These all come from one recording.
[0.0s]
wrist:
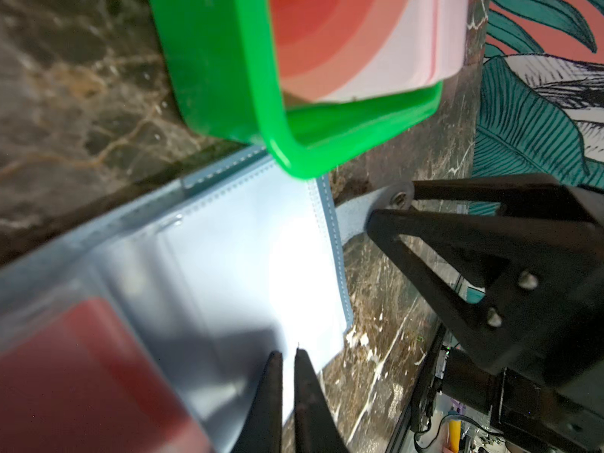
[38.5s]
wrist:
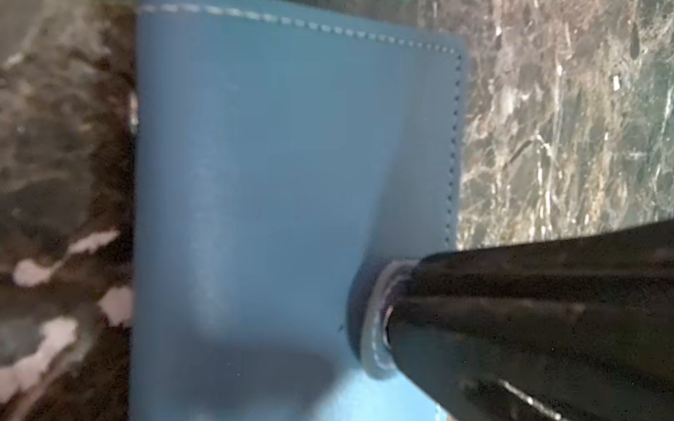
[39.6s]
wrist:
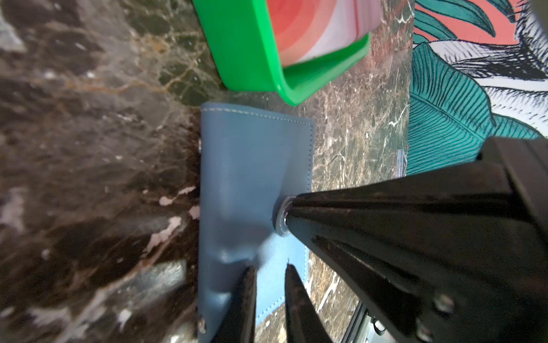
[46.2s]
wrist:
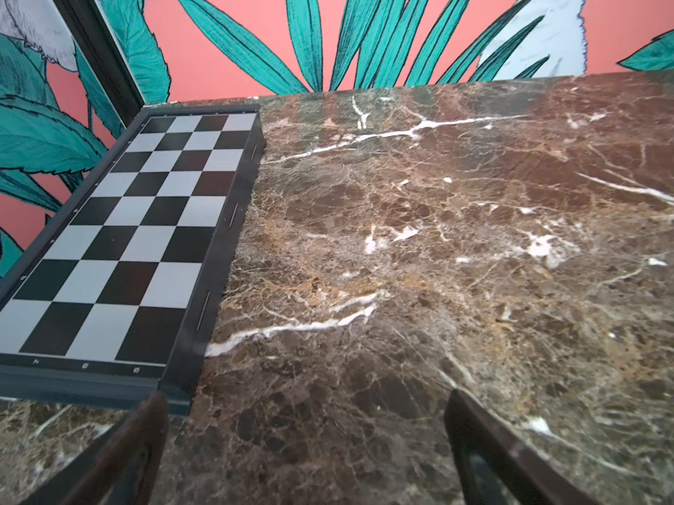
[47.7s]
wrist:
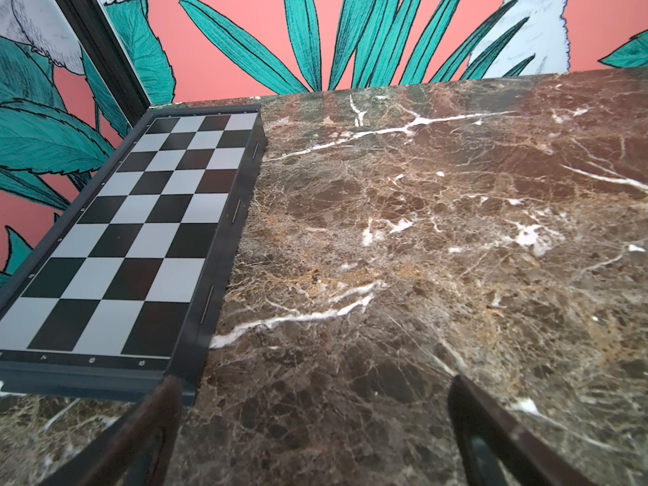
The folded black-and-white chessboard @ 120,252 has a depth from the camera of 17.2 centimeters.
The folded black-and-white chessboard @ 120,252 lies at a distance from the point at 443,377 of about 20.9 centimeters.
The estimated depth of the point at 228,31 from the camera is 33.7 centimeters.
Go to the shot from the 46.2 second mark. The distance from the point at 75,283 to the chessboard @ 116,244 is 3.0 centimeters.
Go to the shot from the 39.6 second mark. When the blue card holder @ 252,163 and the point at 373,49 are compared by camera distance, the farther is the point at 373,49.
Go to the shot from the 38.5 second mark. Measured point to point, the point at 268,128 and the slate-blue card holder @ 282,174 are 0.7 centimeters apart.
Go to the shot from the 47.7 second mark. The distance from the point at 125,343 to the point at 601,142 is 40.3 centimeters.
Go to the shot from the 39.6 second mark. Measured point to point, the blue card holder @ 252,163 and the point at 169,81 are 4.4 centimeters apart.
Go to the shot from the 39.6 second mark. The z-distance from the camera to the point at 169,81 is 7.3 centimeters.
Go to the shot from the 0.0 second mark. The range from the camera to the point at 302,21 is 5.0 centimeters.
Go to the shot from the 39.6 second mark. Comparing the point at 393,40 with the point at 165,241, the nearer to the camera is the point at 165,241.
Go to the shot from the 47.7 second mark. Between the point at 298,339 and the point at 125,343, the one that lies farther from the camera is the point at 298,339.
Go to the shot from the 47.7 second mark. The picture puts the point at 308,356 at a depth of 16.4 centimeters.
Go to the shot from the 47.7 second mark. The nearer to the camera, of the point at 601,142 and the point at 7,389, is the point at 7,389.
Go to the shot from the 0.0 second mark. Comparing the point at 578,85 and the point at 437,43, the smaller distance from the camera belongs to the point at 437,43.
